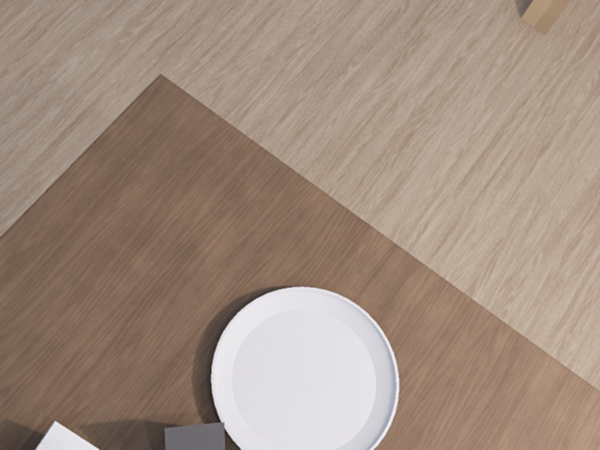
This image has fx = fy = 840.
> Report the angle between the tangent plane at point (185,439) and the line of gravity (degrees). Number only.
55
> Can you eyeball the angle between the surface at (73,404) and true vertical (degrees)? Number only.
90
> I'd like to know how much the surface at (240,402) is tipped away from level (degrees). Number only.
1
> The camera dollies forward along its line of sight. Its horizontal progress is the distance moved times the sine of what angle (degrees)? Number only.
24
